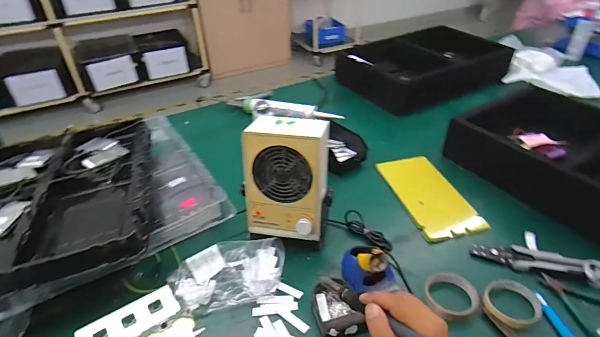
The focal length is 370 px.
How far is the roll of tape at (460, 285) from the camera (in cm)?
64.4
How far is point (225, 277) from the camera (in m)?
0.657
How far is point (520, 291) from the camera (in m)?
0.624
